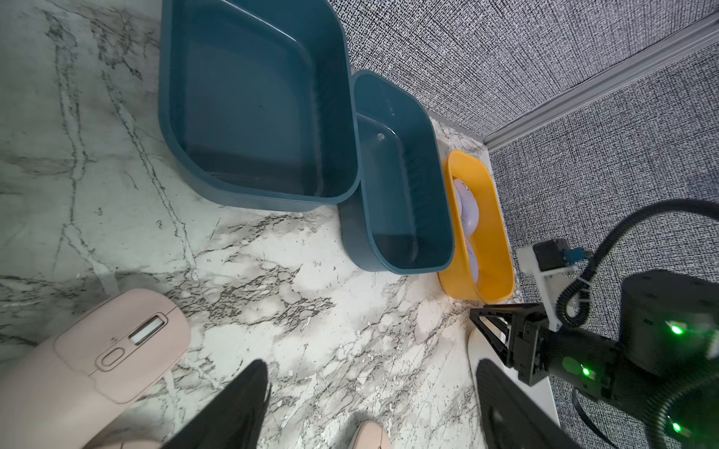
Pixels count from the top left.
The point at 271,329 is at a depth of 23.1 cm.
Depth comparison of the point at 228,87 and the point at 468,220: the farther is the point at 468,220.
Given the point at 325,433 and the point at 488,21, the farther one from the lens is the point at 488,21.
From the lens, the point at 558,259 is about 26.5 cm away.
